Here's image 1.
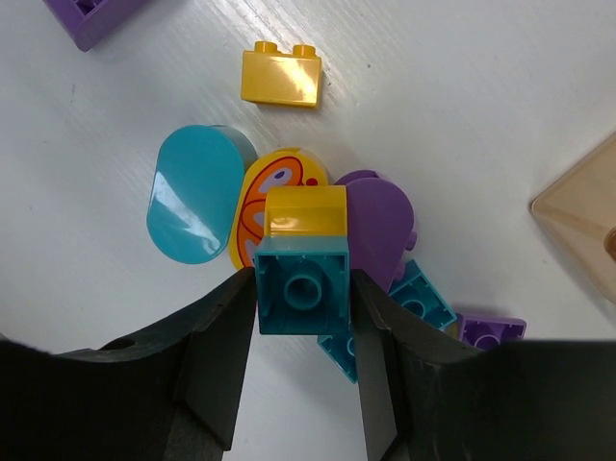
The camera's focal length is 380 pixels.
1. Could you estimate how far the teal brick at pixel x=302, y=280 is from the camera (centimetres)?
13.6 centimeters
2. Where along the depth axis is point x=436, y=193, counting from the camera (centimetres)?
19.1 centimeters
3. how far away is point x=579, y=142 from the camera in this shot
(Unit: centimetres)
18.2 centimeters
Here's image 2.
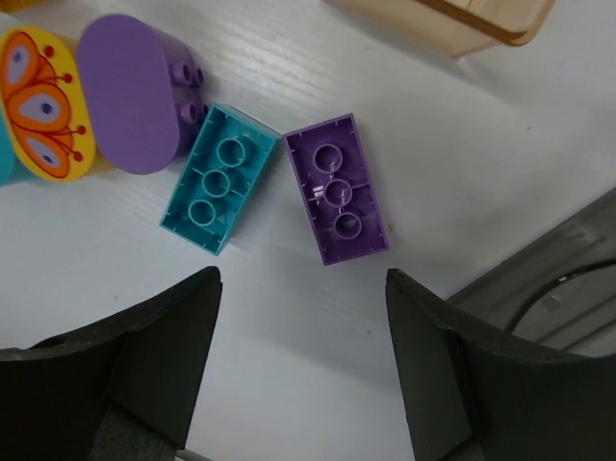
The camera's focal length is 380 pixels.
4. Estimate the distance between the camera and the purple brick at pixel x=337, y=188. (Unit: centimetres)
17.1 centimeters
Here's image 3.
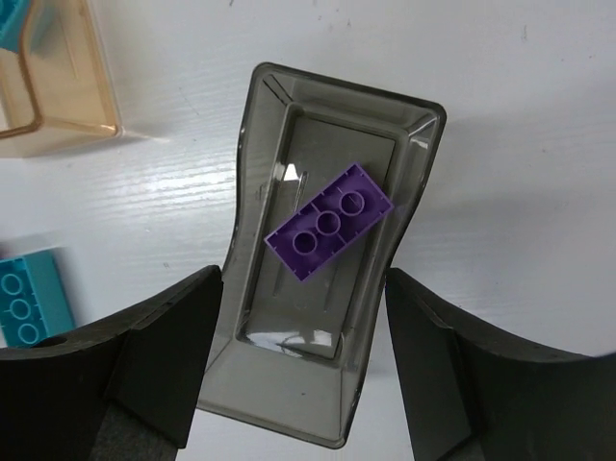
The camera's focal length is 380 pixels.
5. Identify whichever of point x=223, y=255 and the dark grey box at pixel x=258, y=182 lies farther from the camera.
point x=223, y=255
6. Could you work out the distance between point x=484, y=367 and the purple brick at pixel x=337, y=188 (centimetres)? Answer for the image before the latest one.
11.8 centimeters
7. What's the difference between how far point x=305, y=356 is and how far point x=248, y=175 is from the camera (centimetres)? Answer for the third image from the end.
5.7 centimeters
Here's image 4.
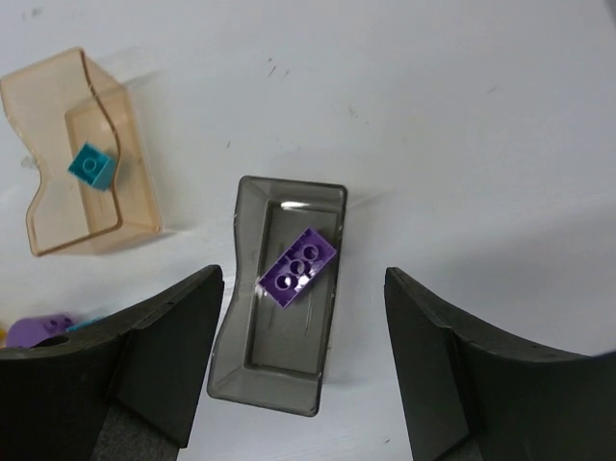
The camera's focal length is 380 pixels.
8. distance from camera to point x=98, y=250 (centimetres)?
35.0 centimeters
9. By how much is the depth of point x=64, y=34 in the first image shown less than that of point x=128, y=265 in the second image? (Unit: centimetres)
3.2 centimeters
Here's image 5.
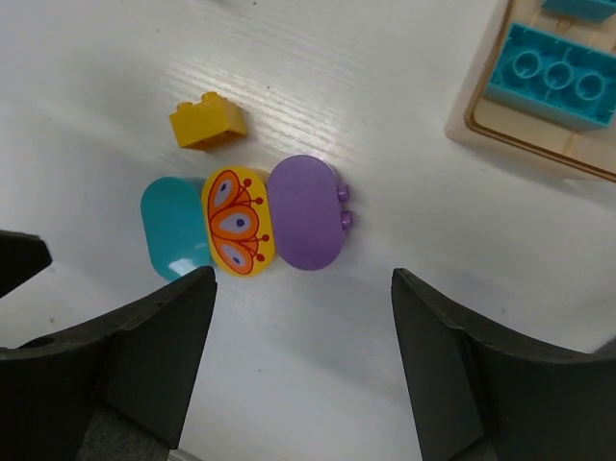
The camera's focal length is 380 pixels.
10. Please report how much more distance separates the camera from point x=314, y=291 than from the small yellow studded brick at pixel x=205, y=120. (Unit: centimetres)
3.7 centimeters
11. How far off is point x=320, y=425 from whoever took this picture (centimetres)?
25.3 centimeters
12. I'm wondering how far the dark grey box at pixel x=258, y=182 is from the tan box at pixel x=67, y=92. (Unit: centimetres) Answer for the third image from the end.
13.8 centimeters
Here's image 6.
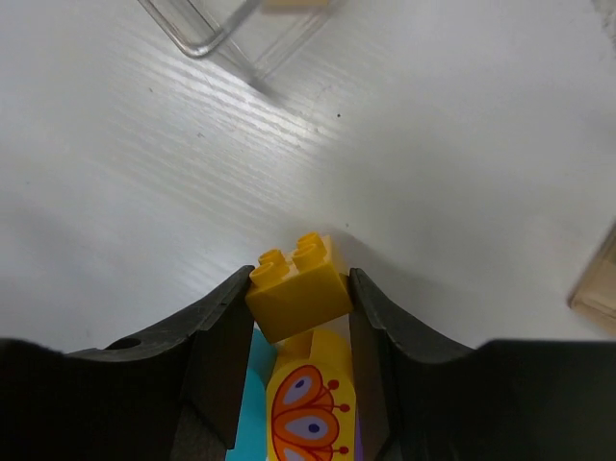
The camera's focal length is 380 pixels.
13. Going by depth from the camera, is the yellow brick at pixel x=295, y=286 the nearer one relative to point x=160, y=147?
yes
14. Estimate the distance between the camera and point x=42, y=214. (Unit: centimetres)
18.0 centimeters
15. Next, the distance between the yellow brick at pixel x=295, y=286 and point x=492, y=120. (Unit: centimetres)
11.2 centimeters
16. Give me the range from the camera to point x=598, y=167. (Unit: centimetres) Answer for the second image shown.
17.9 centimeters
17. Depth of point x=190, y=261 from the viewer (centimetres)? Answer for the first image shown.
17.3 centimeters
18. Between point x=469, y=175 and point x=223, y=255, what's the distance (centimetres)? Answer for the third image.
15.2 centimeters
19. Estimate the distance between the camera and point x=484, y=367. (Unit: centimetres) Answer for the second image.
6.1 centimeters
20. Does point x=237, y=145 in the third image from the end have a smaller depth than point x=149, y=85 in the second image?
no
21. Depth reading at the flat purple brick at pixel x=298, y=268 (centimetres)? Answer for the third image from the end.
30.6 centimeters
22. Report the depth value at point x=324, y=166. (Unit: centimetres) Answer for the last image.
16.7 centimeters
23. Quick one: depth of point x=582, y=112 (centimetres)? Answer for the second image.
17.2 centimeters
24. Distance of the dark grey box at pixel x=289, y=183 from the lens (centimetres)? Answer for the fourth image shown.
27.1 centimeters
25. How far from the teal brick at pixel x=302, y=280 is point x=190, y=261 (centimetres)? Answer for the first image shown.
6.4 centimeters
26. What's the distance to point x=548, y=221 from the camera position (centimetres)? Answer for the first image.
19.1 centimeters
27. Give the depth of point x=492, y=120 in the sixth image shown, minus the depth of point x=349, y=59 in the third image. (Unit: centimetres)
-4.9 centimeters
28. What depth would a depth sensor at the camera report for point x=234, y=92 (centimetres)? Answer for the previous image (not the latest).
23.0 centimeters
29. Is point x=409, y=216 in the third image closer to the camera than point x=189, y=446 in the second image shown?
yes
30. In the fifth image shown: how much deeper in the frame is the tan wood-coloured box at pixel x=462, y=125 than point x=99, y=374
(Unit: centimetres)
14.0 centimeters
